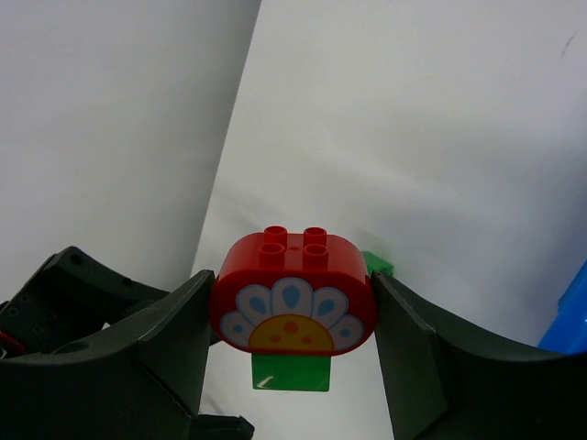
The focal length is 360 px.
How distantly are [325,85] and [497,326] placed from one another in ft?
0.875

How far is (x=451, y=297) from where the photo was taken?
276mm

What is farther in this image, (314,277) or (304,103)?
(304,103)

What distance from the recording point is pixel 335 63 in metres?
0.357

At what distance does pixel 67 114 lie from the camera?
1.441 ft

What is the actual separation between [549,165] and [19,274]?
1.981 feet

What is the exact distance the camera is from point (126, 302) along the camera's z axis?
0.216 metres

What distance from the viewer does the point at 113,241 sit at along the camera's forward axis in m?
0.549

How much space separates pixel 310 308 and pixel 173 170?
497 mm

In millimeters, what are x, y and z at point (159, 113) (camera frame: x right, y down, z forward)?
(-202, -160, 514)

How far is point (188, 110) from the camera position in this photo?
21.30 inches

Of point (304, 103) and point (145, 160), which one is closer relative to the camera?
point (304, 103)

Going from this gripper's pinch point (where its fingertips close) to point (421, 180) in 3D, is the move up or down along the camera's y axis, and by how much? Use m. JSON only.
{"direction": "up", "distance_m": 0.058}

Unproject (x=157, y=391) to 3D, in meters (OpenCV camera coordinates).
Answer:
(-0.032, 0.038, 0.081)

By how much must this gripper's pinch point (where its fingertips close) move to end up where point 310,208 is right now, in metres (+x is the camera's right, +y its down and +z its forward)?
(0.013, -0.038, 0.225)

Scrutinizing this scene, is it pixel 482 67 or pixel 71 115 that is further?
pixel 71 115

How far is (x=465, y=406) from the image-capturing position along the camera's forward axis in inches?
2.59

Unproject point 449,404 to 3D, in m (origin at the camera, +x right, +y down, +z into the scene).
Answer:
(0.030, 0.037, 0.073)

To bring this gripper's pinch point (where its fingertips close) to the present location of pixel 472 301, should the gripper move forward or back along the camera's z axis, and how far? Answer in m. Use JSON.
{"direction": "forward", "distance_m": 0.117}

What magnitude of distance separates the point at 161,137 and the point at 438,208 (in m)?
0.416

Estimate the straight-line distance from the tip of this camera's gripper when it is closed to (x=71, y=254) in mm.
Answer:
148

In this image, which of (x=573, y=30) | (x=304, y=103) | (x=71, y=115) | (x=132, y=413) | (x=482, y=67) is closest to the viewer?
(x=132, y=413)

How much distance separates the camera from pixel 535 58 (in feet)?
0.796

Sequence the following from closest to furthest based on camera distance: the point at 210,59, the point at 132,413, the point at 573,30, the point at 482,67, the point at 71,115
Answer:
the point at 132,413, the point at 573,30, the point at 482,67, the point at 71,115, the point at 210,59

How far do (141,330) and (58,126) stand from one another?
46.4cm

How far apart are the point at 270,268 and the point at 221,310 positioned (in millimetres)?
25

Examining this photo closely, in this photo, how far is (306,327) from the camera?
0.131 m
